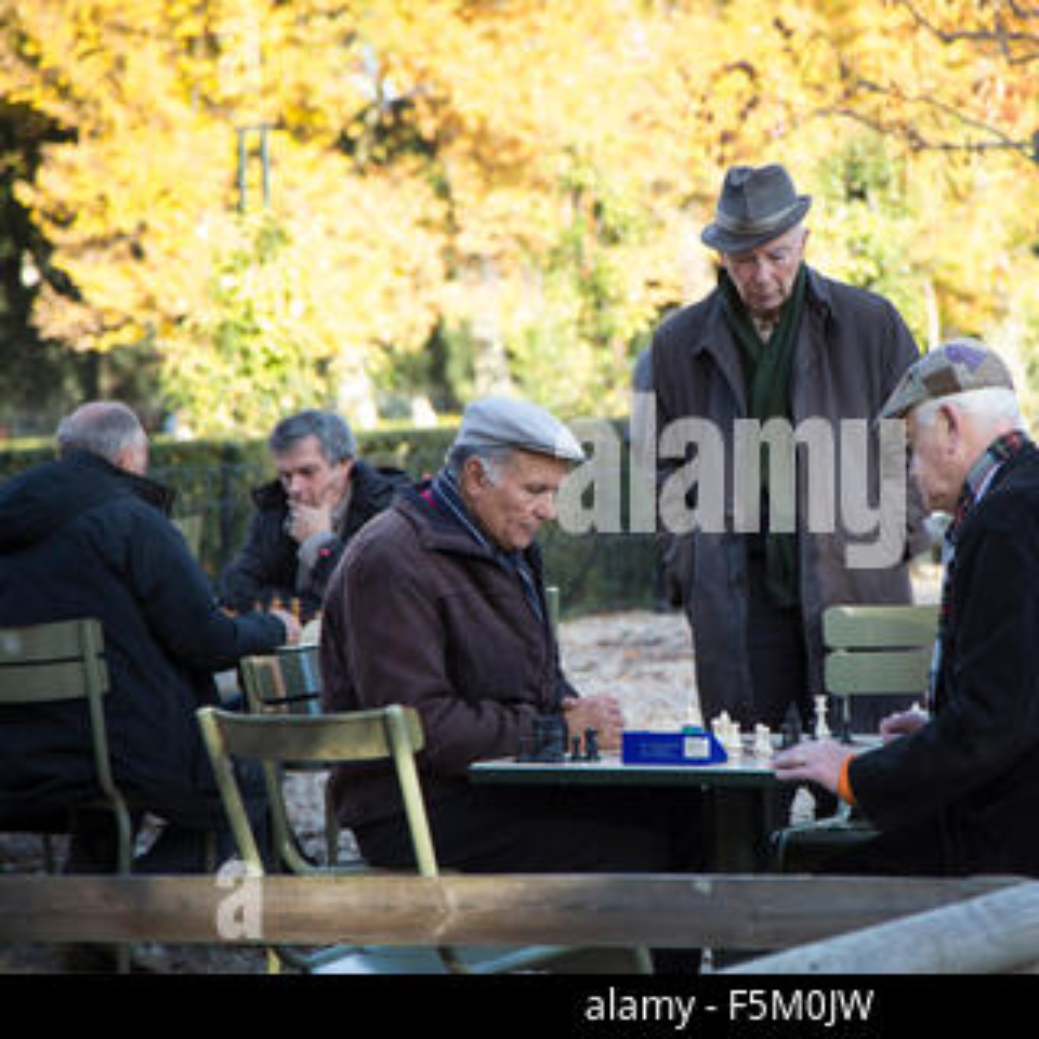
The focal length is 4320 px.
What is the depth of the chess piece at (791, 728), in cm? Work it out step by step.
Endpoints: (790, 702), (792, 746)
True size ≈ 9.4 cm
Size in the image = sqrt((792 - 790)^2 + (746 - 702)^2) = 44 px
Distance from the camera = focal length * true size / size in the image = 4320 * 9.4 / 44 = 922.9 cm
